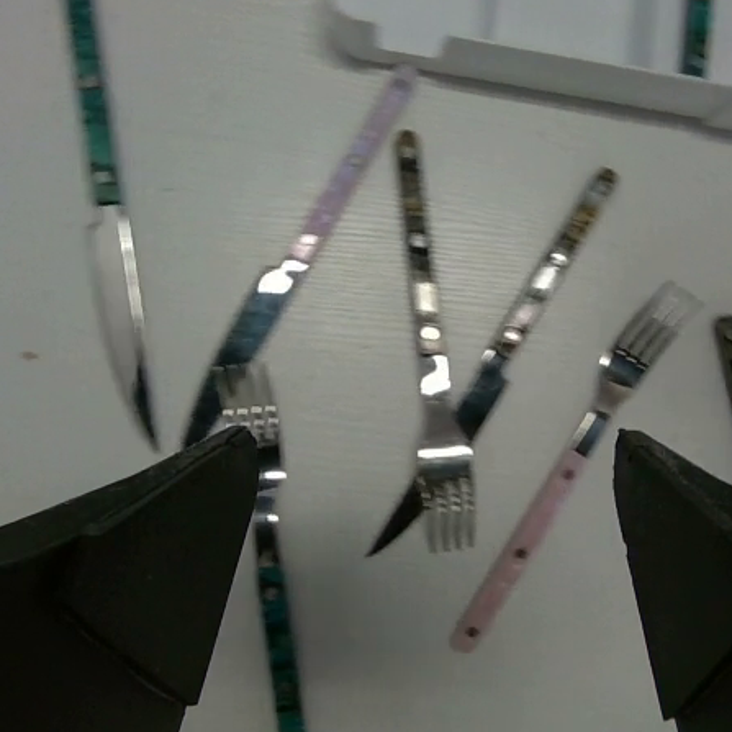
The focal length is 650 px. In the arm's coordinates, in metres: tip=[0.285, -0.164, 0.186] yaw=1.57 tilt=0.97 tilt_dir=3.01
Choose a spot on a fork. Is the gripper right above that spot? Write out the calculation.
Fork: pixel (670, 308)
Where the gripper would land: (380, 429)
Offset right in the image ≈ 0.155 m
Offset up in the image ≈ 0.066 m
Image right, in the arm's axes = (cos(yaw), sin(yaw)) = (cos(1.57), sin(1.57)) = (0.001, 1.000)
Image up, in the arm's axes = (-sin(yaw), cos(yaw)) = (-1.000, 0.001)
Move = offset right × image right + offset up × image up = 0.155 × (0.001, 1.000) + 0.066 × (-1.000, 0.001) = (-0.066, 0.155) m
Goal = tip + move = (0.285, -0.164) + (-0.066, 0.155) = (0.219, -0.009) m
Length of the move = √((-0.066)² + 0.155²) = 0.168 m
Lined up (within 0.02 m)? 0.168 ≥ 0.02, so no
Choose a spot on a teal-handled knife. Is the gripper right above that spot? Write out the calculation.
Teal-handled knife: pixel (113, 259)
Where the gripper would land: (380, 429)
Offset right in the image ≈ -0.129 m
Offset up in the image ≈ 0.080 m
Image right, in the arm's axes = (cos(yaw), sin(yaw)) = (cos(1.57), sin(1.57)) = (0.001, 1.000)
Image up, in the arm's axes = (-sin(yaw), cos(yaw)) = (-1.000, 0.001)
Move = offset right × image right + offset up × image up = -0.129 × (0.001, 1.000) + 0.080 × (-1.000, 0.001) = (-0.080, -0.129) m
Goal = tip + move = (0.285, -0.164) + (-0.080, -0.129) = (0.205, -0.293) m
Length of the move = √((-0.080)² + (-0.129)²) = 0.152 m
Lined up (within 0.02 m)? 0.152 ≥ 0.02, so no
